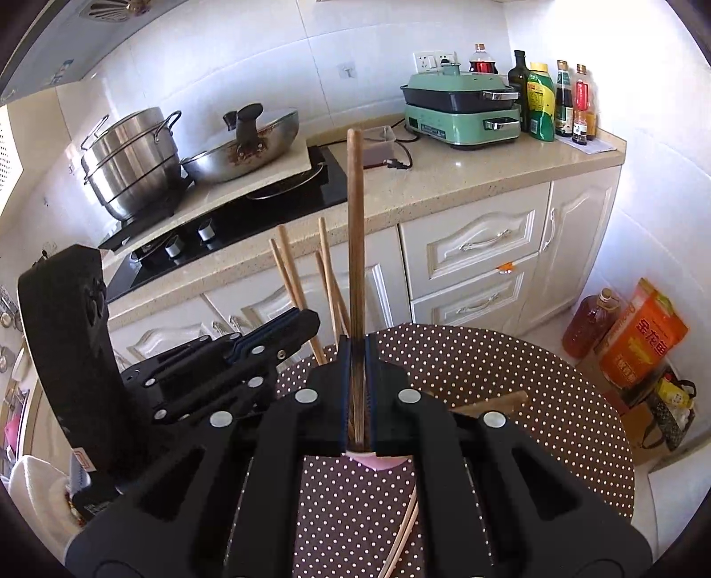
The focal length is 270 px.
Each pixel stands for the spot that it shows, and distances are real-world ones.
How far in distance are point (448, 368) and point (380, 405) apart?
0.923 ft

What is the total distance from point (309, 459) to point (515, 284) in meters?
0.705

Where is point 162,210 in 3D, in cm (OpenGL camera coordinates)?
(-46.1, 15.5, -52.0)

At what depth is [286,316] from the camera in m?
0.163

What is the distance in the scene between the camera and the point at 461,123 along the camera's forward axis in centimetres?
53.3

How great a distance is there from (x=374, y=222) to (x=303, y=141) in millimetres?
360

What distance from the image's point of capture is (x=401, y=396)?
0.078 m

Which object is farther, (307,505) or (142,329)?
(142,329)

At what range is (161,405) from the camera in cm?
9.0

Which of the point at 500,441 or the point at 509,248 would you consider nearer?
the point at 500,441

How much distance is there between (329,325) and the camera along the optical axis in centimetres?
62.1

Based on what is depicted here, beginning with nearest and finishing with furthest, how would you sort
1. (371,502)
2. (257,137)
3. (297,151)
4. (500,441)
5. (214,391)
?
(500,441) < (214,391) < (371,502) < (257,137) < (297,151)

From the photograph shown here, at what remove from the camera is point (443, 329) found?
36.9 cm

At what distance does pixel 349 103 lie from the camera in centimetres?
81.9

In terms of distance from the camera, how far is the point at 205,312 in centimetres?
51.3

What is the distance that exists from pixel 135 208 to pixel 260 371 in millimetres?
694

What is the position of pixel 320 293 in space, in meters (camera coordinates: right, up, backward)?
(-0.074, -0.036, -0.555)
